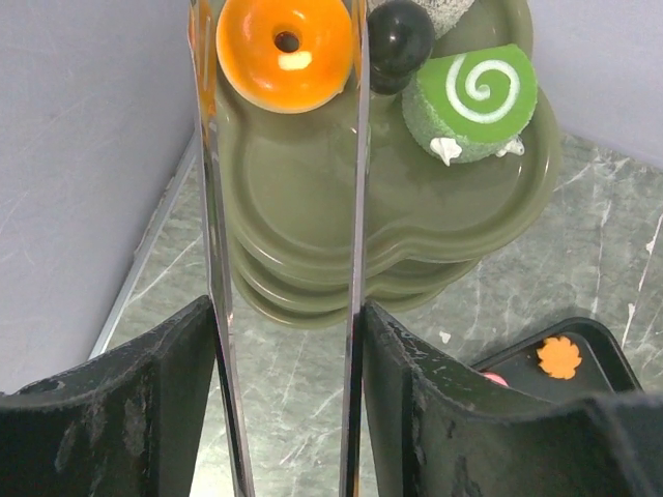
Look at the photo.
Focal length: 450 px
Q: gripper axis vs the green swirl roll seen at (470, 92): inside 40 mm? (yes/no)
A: No.
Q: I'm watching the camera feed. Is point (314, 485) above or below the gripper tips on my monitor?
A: Below.
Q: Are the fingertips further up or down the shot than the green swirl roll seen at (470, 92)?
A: Down.
